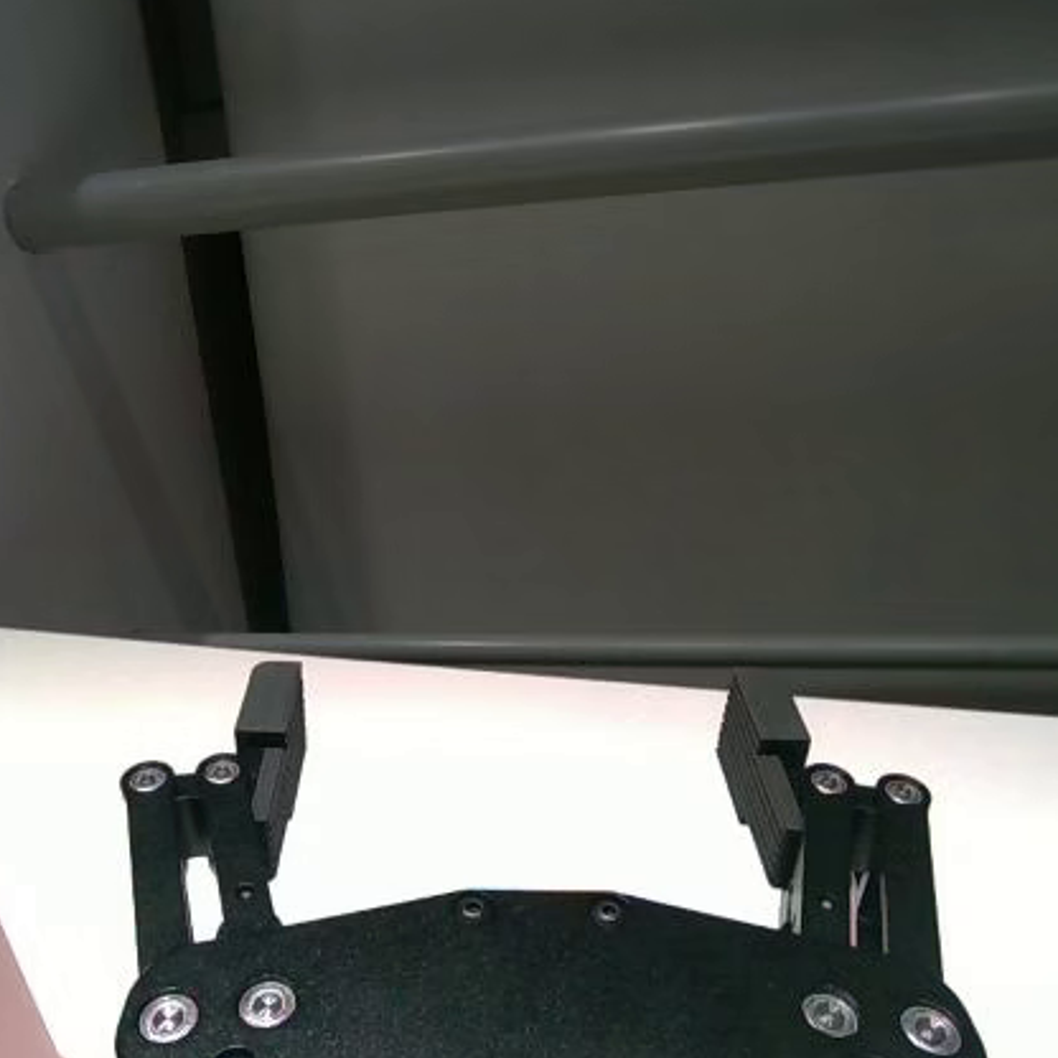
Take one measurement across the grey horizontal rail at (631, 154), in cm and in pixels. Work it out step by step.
Physical span ≈ 3.7 cm
Endpoints: (629, 125), (635, 191)
Apparent span = sqrt((635 - 629)^2 + (191 - 125)^2) = 66 px
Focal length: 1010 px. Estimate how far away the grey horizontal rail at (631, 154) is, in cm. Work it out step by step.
Depth = focal length * physical span / apparent span = 1010 * 3.7 / 66 = 56.6 cm
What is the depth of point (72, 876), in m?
0.343
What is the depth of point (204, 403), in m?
0.984
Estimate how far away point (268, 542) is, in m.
1.055
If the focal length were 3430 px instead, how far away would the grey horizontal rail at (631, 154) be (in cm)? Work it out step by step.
Depth = focal length * physical span / apparent span = 3430 * 3.7 / 66 = 192.3 cm
